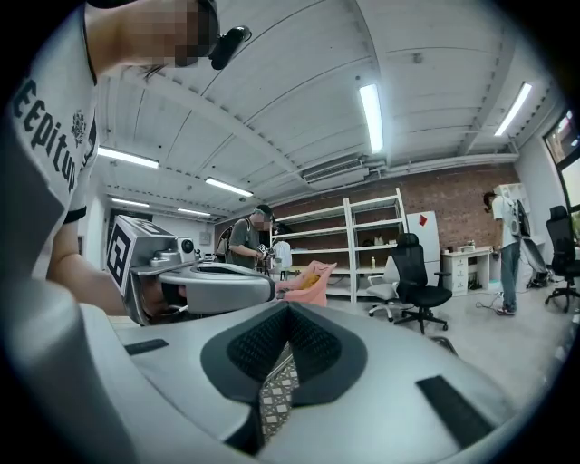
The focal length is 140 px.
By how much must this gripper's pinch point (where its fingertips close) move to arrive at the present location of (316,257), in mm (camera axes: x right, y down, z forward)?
(601, 562, 3070)

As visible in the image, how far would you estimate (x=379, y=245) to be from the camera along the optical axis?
2.114 meters

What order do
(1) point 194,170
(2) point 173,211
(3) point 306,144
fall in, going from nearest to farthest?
1. (3) point 306,144
2. (1) point 194,170
3. (2) point 173,211

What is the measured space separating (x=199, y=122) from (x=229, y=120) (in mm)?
494

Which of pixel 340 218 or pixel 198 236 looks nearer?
pixel 340 218

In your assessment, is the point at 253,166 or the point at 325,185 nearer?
the point at 253,166

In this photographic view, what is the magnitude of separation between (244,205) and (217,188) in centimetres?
129.4

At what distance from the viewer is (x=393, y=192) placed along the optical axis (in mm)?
2397

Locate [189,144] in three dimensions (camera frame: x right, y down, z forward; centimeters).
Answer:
(-168.9, -145.3, 172.9)

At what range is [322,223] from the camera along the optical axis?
3222 millimetres

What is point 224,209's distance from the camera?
4.692 meters

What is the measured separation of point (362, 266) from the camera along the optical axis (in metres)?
2.564

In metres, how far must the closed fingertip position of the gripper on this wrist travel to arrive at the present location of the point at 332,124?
2.324

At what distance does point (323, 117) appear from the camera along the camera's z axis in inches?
60.68

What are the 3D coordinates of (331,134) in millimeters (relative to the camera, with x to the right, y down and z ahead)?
(624, -1537, 1848)

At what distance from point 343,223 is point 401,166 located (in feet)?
5.550

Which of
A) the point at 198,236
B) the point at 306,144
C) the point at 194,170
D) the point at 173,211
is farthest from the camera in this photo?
the point at 198,236

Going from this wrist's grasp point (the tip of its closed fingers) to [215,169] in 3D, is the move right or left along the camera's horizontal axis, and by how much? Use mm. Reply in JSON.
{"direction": "left", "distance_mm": 1617}

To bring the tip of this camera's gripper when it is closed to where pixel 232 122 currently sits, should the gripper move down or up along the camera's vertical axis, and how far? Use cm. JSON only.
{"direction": "up", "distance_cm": 148.1}

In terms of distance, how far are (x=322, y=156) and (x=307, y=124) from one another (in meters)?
0.794

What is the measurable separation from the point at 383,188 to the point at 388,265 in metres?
1.695

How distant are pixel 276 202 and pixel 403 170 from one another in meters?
3.254

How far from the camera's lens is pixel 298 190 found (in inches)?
144.19

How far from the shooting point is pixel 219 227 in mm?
4805

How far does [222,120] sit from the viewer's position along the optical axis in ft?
4.310

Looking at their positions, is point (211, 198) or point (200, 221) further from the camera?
point (200, 221)

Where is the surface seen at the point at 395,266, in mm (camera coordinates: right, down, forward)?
(1477, 498, 1641)
